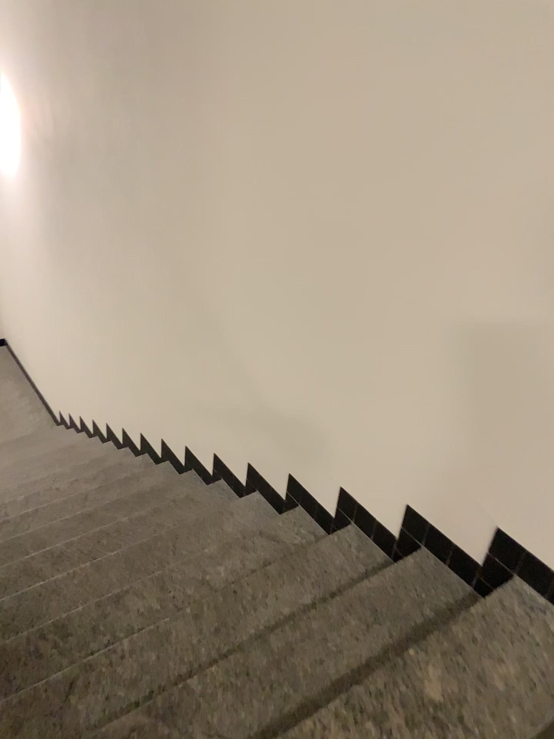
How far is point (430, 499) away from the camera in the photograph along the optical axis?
195 centimetres

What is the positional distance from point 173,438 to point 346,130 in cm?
219

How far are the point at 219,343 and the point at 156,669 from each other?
58.9 inches

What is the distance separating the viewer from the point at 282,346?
8.02ft

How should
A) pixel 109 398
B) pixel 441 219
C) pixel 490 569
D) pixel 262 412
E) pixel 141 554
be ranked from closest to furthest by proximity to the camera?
pixel 441 219 → pixel 490 569 → pixel 141 554 → pixel 262 412 → pixel 109 398

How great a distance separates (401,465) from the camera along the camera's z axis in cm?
202

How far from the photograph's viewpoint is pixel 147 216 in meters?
3.16

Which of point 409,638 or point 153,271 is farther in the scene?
point 153,271

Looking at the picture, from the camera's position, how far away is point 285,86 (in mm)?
2062

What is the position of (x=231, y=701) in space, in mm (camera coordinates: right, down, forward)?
(-110, 830, 1495)

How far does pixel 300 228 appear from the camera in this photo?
2178mm

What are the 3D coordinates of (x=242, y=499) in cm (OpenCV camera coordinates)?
(-16, 65, 287)

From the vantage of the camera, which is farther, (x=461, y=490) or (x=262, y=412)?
(x=262, y=412)

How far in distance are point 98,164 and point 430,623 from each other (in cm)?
301

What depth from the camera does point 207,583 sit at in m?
2.10

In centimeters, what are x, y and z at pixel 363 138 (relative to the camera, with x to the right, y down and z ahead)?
(26, -67, 183)

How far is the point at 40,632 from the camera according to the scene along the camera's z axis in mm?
2020

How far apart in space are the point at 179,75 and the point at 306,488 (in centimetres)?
182

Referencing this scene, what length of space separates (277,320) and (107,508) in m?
1.37

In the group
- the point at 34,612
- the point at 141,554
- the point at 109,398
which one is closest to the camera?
the point at 34,612

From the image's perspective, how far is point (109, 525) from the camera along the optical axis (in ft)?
9.22

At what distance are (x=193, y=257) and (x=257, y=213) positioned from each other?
1.91 feet

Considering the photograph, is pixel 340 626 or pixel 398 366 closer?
pixel 340 626
